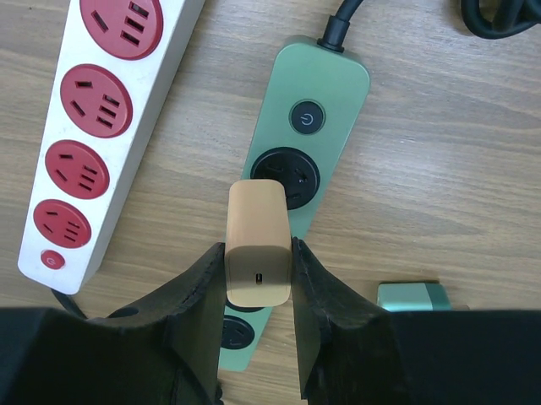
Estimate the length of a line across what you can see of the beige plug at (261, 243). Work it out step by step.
True size ~ 2.6 cm
Edge pixels: (226, 243), (291, 243)
Size in the image = 291 - 226 = 65 px
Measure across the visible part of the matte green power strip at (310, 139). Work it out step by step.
True size ~ 4.4 cm
Edge pixels: (260, 118), (340, 153)
Size in the image = sqrt((340 - 260)**2 + (153 - 118)**2) = 87 px
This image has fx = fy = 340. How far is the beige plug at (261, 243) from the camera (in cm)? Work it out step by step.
Depth = focal length * true size / size in the image = 340 * 2.6 / 65 = 13.6 cm
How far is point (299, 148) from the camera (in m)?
0.17
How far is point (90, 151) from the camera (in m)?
0.18
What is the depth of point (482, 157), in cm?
19.0
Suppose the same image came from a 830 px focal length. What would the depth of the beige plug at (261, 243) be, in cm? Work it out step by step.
Depth = focal length * true size / size in the image = 830 * 2.6 / 65 = 33.2 cm
